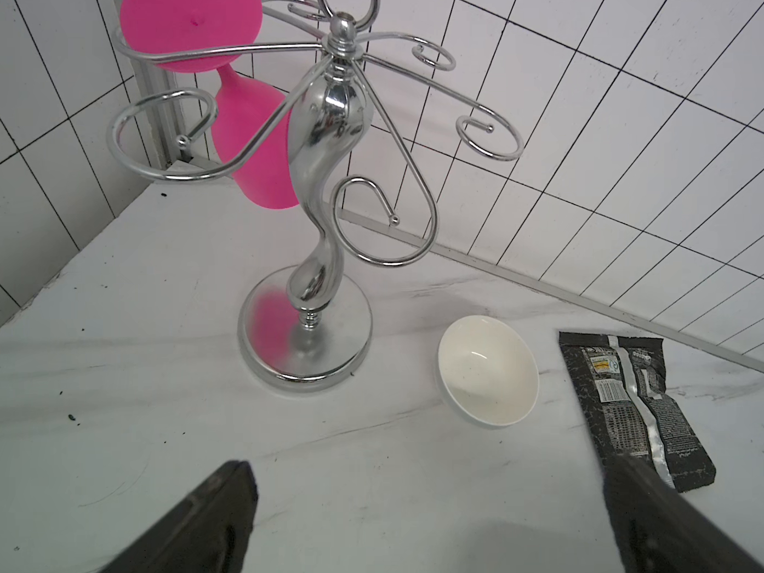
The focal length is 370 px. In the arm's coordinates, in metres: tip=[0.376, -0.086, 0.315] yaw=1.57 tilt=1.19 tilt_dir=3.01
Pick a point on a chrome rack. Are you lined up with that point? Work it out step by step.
Chrome rack: pixel (325, 162)
Where the gripper would land, going straight down: (311, 558)
Error right in the image ≈ -0.047 m, after correcting for the viewing angle (in raw pixels, the point is right of the landing spot)
Error up in the image ≈ 0.185 m
Image right, in the arm's axes = (cos(yaw), sin(yaw)) = (cos(1.57), sin(1.57)) = (0.001, 1.000)
Image up, in the arm's axes = (-sin(yaw), cos(yaw)) = (-1.000, 0.001)
Move = error right × image right + error up × image up = -0.047 × (0.001, 1.000) + 0.185 × (-1.000, 0.001) = (-0.185, -0.047) m
Goal = tip + move = (0.376, -0.086) + (-0.185, -0.047) = (0.191, -0.133) m
Distance to move = √((-0.185)² + (-0.047)²) = 0.191 m
Lined up (within 0.02 m)? 0.191 ≥ 0.02, so no
